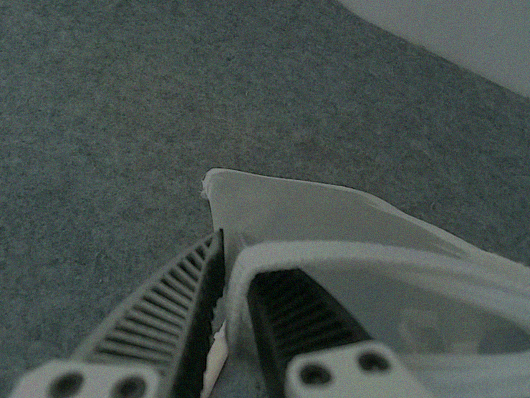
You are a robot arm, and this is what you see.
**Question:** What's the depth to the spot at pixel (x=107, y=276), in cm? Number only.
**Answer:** 28.1

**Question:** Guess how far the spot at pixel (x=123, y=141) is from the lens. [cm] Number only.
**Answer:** 33.3

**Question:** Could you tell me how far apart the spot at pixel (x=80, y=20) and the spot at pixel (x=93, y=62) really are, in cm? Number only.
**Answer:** 5.7

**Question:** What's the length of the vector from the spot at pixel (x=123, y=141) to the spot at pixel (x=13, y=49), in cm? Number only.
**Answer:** 14.0

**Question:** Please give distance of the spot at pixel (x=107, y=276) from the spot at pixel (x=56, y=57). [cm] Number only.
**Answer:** 21.9

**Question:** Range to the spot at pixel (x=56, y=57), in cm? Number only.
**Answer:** 35.2

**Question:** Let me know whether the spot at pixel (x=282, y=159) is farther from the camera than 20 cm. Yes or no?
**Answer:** yes

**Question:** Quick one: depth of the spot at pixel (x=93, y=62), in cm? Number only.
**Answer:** 36.1

